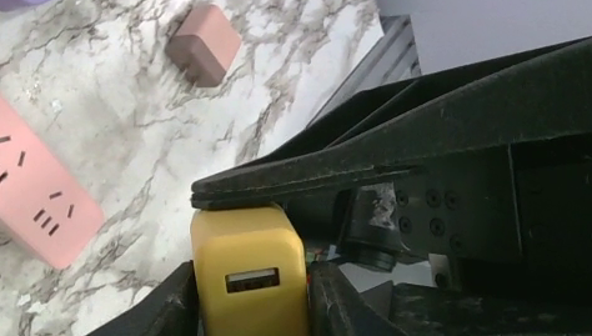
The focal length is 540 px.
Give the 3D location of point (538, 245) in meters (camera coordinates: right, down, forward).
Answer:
(0.070, 0.022, 0.155)

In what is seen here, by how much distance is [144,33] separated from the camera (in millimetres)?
372

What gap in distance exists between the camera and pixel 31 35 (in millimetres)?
307

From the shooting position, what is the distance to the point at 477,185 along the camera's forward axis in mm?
168

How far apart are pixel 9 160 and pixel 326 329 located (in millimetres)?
229

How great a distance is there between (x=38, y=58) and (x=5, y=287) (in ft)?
0.438

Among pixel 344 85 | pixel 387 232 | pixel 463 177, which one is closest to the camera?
pixel 463 177

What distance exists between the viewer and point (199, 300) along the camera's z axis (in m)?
0.125

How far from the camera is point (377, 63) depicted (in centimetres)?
65.7

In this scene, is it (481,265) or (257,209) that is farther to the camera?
(481,265)

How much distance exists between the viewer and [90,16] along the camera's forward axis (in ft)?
1.106

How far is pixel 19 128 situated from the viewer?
0.276 metres

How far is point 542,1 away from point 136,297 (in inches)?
20.41

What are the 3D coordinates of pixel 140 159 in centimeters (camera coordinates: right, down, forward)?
(-10.9, -0.6, 37.7)

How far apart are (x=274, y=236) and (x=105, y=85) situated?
264 millimetres

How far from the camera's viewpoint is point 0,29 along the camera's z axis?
0.957ft

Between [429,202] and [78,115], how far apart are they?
238 millimetres

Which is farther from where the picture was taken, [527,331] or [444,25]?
[444,25]

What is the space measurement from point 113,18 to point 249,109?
149 mm

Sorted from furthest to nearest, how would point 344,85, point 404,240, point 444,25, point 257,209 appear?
point 444,25 > point 344,85 > point 404,240 > point 257,209

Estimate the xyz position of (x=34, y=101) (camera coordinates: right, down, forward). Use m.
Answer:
(-0.151, -0.038, 0.310)

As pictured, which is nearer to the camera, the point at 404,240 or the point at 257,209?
the point at 257,209

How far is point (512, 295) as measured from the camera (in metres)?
0.166
